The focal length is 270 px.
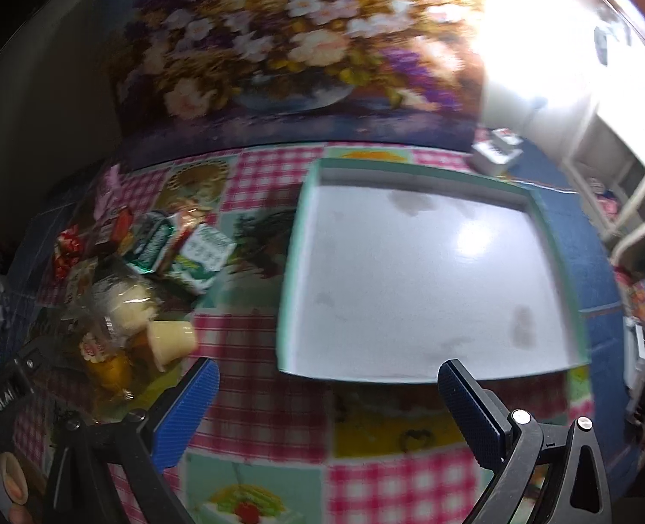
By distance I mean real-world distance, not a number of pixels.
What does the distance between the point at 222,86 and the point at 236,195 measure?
0.18 metres

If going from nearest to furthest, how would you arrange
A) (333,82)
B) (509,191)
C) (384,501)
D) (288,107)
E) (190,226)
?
(384,501), (190,226), (509,191), (333,82), (288,107)

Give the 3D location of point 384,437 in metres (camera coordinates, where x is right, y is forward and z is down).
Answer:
(0.049, 0.169, 0.137)

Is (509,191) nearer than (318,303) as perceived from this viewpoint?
No

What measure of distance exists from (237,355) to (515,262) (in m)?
0.31

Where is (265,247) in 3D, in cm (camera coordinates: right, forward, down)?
(-5.9, 26.6, -1.5)

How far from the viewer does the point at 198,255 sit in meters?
0.22

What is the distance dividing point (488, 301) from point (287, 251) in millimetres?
209

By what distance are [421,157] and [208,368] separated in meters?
0.37

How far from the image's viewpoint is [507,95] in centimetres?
35.1

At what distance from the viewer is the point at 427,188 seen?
0.30 metres

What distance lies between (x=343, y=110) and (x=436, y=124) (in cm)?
13.7

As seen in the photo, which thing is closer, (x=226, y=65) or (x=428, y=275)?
(x=428, y=275)

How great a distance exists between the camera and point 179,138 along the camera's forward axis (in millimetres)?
350

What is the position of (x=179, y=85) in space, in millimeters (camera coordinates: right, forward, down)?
(-213, 288, -270)

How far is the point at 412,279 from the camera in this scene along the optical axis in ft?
0.78

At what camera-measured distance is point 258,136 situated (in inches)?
14.07

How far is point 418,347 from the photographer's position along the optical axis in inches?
8.04

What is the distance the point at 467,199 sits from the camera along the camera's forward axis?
29.3 cm

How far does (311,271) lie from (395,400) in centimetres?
13.8

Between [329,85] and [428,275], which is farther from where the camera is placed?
[329,85]

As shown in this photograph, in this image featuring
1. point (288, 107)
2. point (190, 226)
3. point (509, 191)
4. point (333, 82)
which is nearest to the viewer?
point (190, 226)

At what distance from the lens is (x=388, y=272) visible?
0.24m
